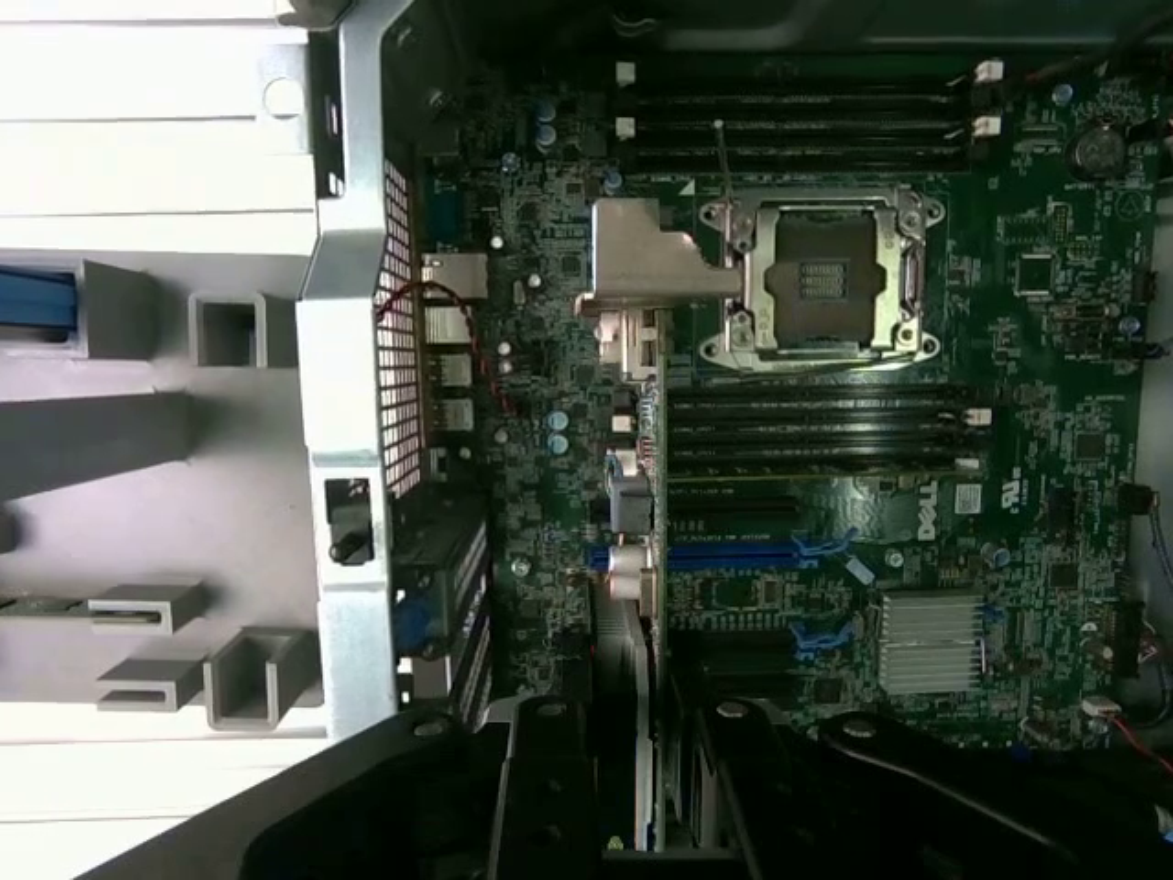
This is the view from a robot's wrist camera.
Suppose the left side of the image were blacked out. Would the finned heatsink be hidden? Answer: no
Which would be the incorrect pick if the instruction was 'take the one on the right in this view', the gpu or the finned heatsink? Answer: the gpu
Suppose the lens faces south horizontally: is the empty processor socket more to the west or east of the image centre? Answer: west
If the gpu and the empty processor socket were packed in a box in reverse order from how the photo shows them, which side would the gpu be on, left or right? Answer: right
Towing the empty processor socket and the gpu away from the lens together, is the empty processor socket the trailing one? Answer: no
